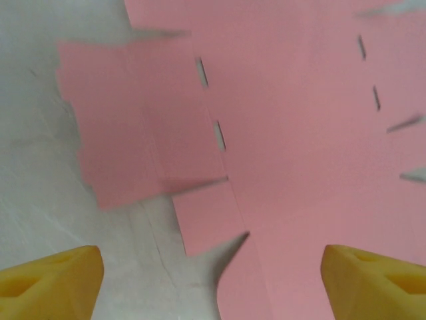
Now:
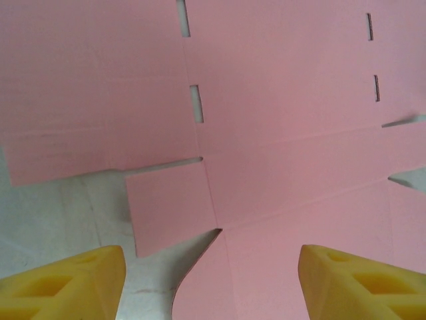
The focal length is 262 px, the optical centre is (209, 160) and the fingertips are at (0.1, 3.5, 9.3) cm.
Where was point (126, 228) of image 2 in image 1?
[176, 236]
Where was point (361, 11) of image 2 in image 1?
[353, 34]
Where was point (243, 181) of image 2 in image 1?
[263, 191]
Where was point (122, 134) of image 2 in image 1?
[166, 166]
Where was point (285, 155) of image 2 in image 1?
[299, 166]
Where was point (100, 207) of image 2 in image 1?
[156, 222]
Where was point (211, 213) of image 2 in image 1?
[239, 219]
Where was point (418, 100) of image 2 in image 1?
[419, 104]
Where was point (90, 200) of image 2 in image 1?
[148, 217]
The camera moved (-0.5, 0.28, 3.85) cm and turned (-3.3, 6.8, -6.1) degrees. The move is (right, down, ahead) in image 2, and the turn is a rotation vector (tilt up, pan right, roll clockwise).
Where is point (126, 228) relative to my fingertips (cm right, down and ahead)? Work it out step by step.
Same point in image 1: (176, 236)
Lens distortion: small
Corrected for the turn = (176, 236) rotated by (3.3, -6.8, 6.1) degrees = (137, 216)
Shift in y = 216 - 228 = -12 px
Pixels from centre = 216 - 160 = 56 px
Depth = (focal length * move down - pixels from centre * move ahead) / shift = (262 * 0.28 - 56 * 3.85) / (-12) = (73.36 - 215.6) / (-12) = -142.24 / (-12) = 11.9 cm
Right of the camera = (x - centre x) * depth / focal length = (126 - 209) * 11.9 / 262 = -3.8 cm
Down from the camera = (y - centre y) * depth / focal length = (228 - 160) * 11.9 / 262 = 3.1 cm
Offset = (right, down, depth) - fingertips = (-3.8, 3.1, 11.9) - (0.1, 3.5, 9.3) = (-3.9, -0.4, 2.6) cm
Between the fingers? no
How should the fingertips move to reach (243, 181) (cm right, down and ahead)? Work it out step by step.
Same point in image 1: (263, 191)
Lens distortion: small, but there's too little parallax to triangulate reliably
Depth by eye ~ 14.9 cm
Right of the camera = (x - centre x) * depth / focal length = (243 - 209) * 14.9 / 262 = 1.9 cm
Down from the camera = (y - centre y) * depth / focal length = (181 - 160) * 14.9 / 262 = 1.2 cm
Offset = (right, down, depth) - fingertips = (1.9, 1.2, 14.9) - (0.1, 3.5, 9.3) = (1.8, -2.3, 5.6) cm
Between the fingers? no
